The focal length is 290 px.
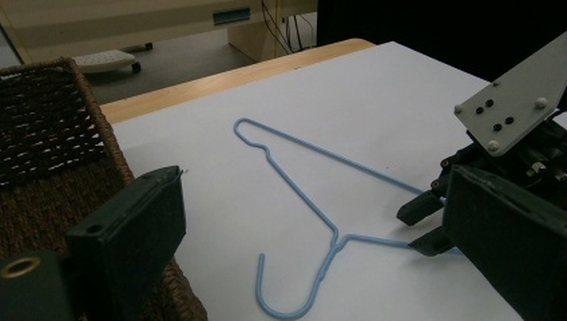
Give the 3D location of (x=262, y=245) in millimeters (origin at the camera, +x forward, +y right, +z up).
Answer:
(270, -20, -79)

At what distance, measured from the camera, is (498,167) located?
0.717 feet

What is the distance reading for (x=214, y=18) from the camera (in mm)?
1433

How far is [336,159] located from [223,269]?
0.614ft

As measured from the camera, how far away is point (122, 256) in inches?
2.51

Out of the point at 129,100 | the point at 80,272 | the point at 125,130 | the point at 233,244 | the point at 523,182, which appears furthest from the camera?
the point at 129,100

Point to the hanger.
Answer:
(301, 194)

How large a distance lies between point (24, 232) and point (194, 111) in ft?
0.775

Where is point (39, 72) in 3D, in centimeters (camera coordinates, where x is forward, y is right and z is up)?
(26.3, -22.3, 8.0)

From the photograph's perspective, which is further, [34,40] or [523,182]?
[34,40]

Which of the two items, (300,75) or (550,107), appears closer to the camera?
(550,107)

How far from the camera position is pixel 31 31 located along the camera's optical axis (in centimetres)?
103.2

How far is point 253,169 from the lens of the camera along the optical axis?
34.2cm

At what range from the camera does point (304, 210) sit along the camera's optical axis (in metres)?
0.301

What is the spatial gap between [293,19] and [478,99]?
6.414 feet

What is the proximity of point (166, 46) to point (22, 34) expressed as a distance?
1.010m

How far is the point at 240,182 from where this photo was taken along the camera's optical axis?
326mm

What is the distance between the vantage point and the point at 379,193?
324mm
